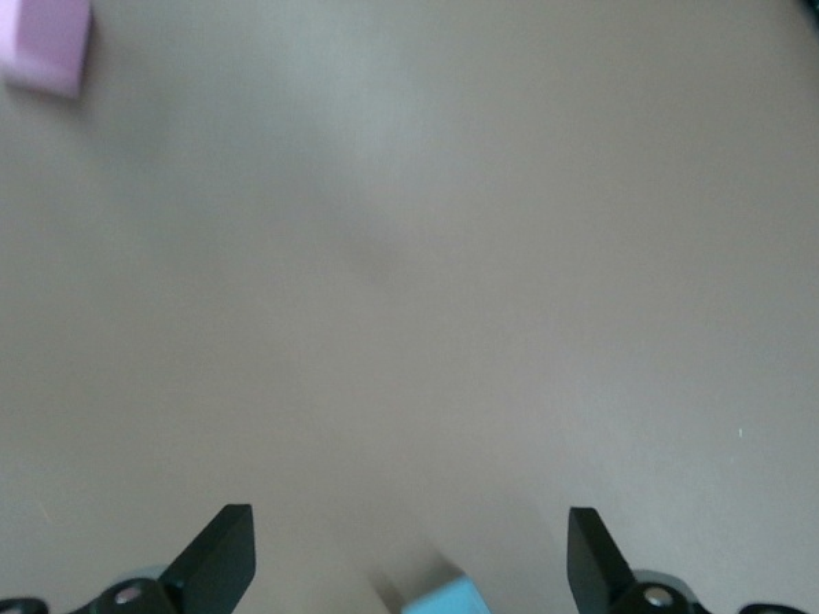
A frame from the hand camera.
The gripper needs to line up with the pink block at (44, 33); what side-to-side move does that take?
Left by 260 mm.

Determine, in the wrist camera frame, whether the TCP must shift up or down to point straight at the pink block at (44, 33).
Up.

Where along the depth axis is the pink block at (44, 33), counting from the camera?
Approximately 358 mm.

